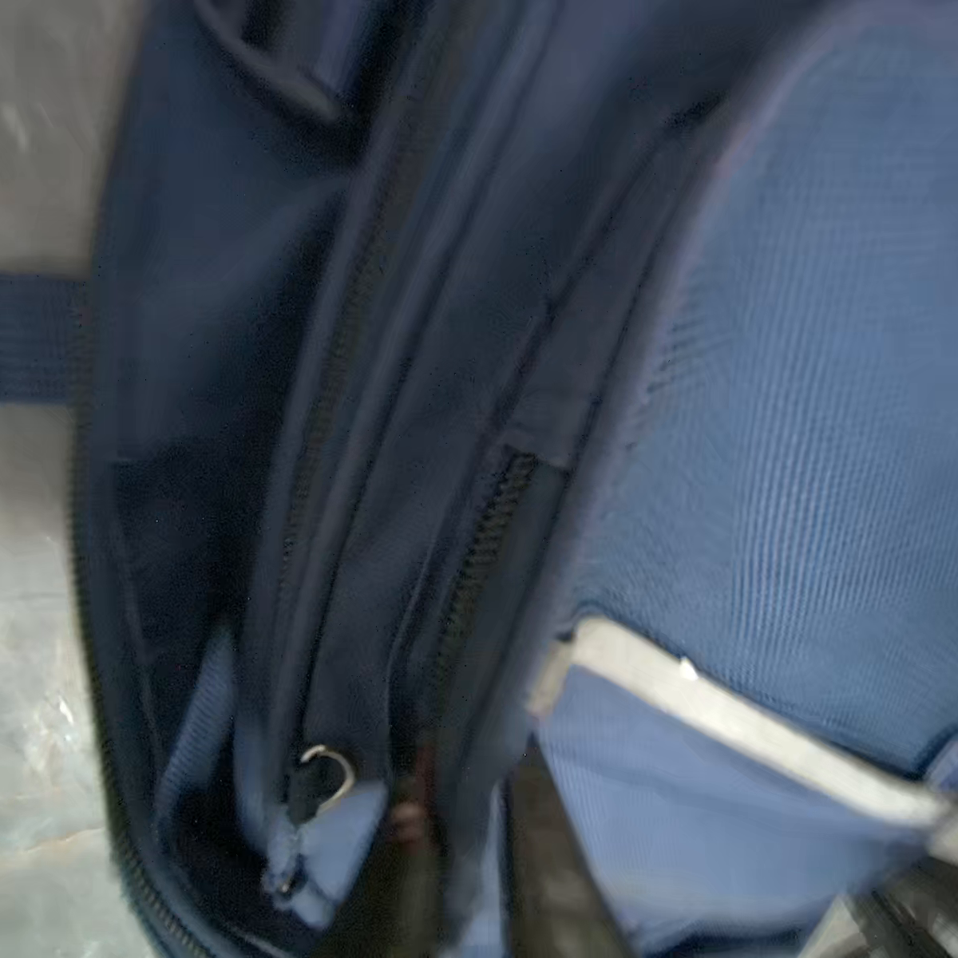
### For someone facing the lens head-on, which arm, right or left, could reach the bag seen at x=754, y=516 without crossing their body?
Left.

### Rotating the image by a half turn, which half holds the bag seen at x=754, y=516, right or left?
Left.

